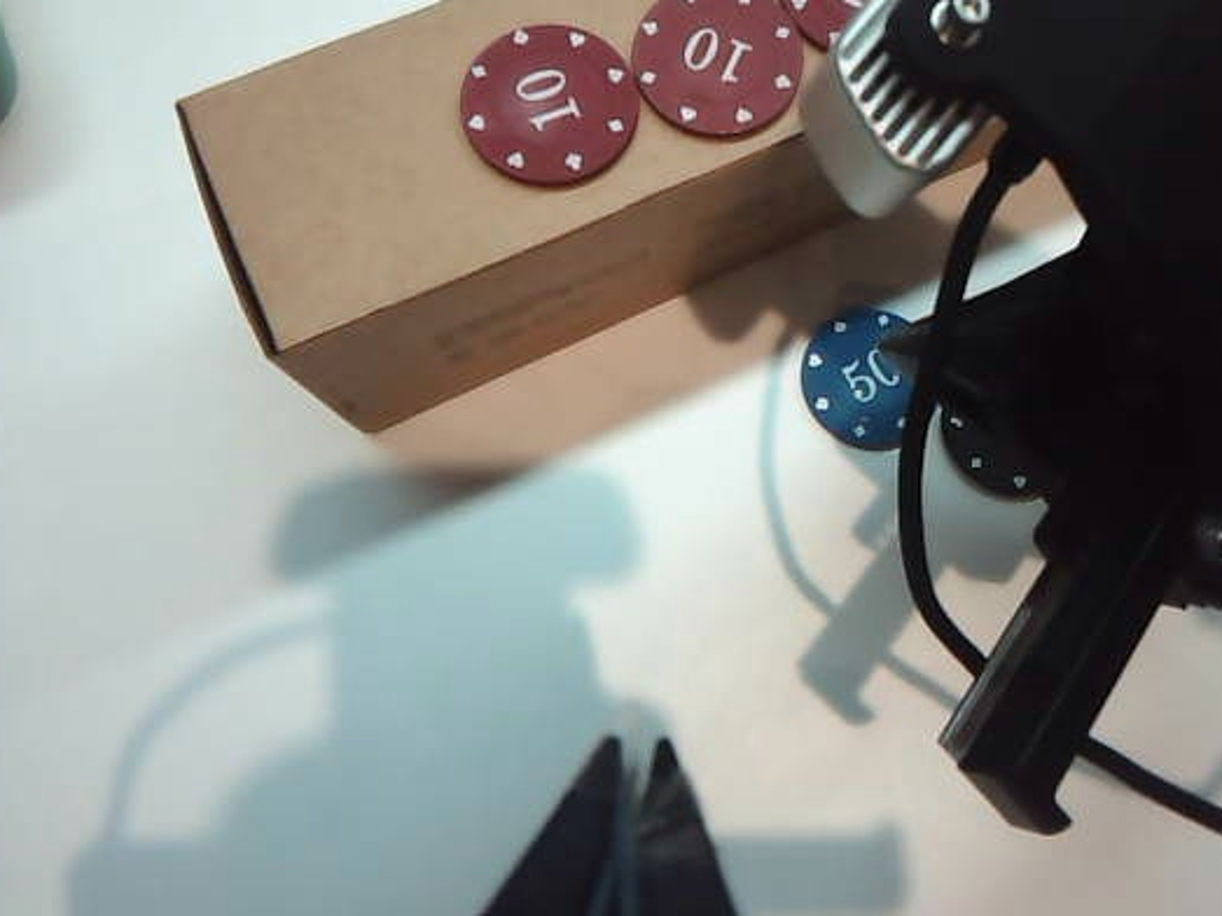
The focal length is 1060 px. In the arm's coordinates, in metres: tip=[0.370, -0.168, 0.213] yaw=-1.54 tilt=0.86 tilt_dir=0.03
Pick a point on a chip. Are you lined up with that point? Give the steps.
Chip: pixel (552, 103)
Where the gripper would land, going straight down: (685, 764)
Offset right in the picture ~ -0.033 m
Offset up in the picture ~ 0.135 m
Picture right, in the arm's axes = (cos(yaw), sin(yaw)) = (cos(-1.54), sin(-1.54)) = (0.031, -1.000)
Picture up, in the arm's axes = (-sin(yaw), cos(yaw)) = (1.000, 0.031)
Move = offset right * picture right + offset up * picture up = -0.033 * (0.031, -1.000) + 0.135 * (1.000, 0.031) = (0.134, 0.037) m
Goal = tip + move = (0.370, -0.168) + (0.134, 0.037) = (0.504, -0.131) m
Length of the move = sqrt(0.134**2 + 0.037**2) = 0.139 m
Lined up (within 0.02 m)? 0.139 >= 0.02, so no
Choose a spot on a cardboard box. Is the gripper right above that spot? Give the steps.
Cardboard box: pixel (400, 274)
Where the gripper would land, going straight down: (685, 764)
Offset right in the picture ~ -0.062 m
Offset up in the picture ~ 0.095 m
Picture right, in the arm's axes = (cos(yaw), sin(yaw)) = (cos(-1.54), sin(-1.54)) = (0.031, -1.000)
Picture up, in the arm's axes = (-sin(yaw), cos(yaw)) = (1.000, 0.031)
Move = offset right * picture right + offset up * picture up = -0.062 * (0.031, -1.000) + 0.095 * (1.000, 0.031) = (0.093, 0.065) m
Goal = tip + move = (0.370, -0.168) + (0.093, 0.065) = (0.463, -0.103) m
Length of the move = sqrt(0.093**2 + 0.065**2) = 0.113 m
Lined up (within 0.02 m)? 0.113 >= 0.02, so no
